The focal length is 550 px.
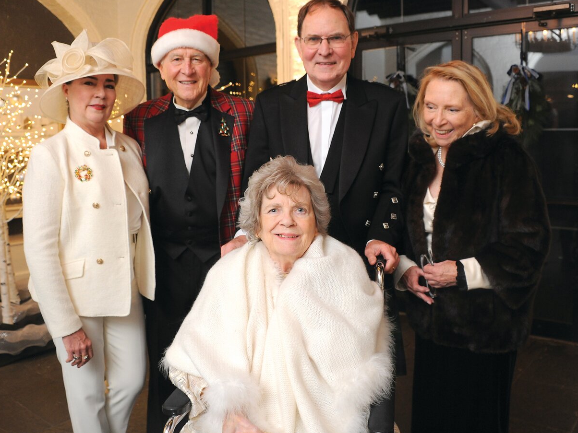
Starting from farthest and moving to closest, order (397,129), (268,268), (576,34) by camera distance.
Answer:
(576,34), (397,129), (268,268)

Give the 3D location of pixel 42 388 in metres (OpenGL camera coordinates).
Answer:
(-1.68, -1.18, -3.72)

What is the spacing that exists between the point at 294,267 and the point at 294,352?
0.94ft

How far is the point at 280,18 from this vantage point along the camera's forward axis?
5.46 meters

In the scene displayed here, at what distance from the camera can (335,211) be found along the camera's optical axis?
2.18 metres

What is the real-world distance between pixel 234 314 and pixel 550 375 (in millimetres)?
2914

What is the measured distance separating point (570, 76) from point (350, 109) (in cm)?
285

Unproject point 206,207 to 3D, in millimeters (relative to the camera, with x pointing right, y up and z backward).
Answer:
(-360, 40, -2391)

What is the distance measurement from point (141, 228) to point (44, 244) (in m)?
0.42

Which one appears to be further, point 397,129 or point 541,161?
point 541,161

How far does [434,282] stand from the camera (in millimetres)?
2026

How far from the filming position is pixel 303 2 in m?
5.29

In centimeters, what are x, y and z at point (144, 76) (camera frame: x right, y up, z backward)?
(-185, 180, -700)

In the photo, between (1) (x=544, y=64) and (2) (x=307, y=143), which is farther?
(1) (x=544, y=64)

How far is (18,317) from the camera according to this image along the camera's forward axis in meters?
5.12

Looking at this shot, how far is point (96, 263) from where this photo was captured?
2.14 m

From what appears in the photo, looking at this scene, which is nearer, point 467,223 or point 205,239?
point 467,223

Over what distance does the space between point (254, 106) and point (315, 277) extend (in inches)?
38.0

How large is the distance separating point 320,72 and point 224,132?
55 cm

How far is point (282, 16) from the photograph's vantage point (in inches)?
214

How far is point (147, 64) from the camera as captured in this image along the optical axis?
7.04 metres

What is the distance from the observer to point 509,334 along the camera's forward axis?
6.58 ft

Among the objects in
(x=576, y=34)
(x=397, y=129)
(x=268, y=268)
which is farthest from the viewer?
(x=576, y=34)
